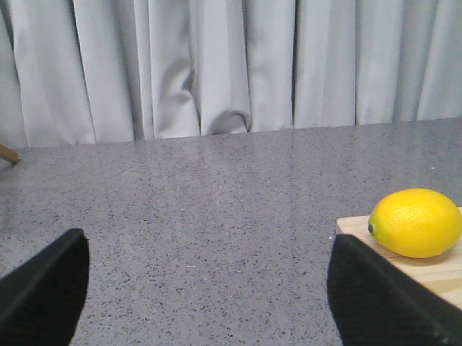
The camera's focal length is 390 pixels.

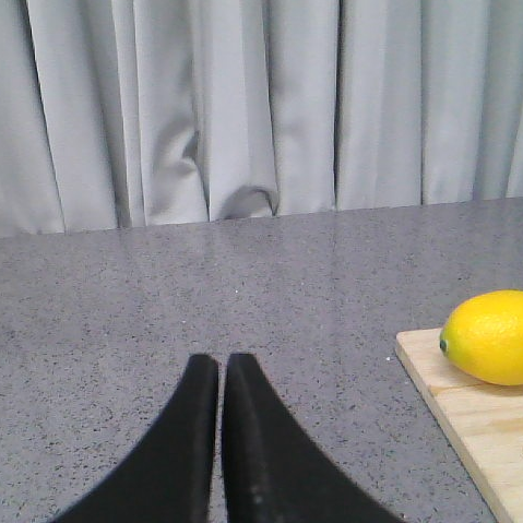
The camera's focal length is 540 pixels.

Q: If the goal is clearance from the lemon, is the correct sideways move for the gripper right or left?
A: left
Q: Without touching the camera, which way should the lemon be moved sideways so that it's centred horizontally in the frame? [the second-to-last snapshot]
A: left
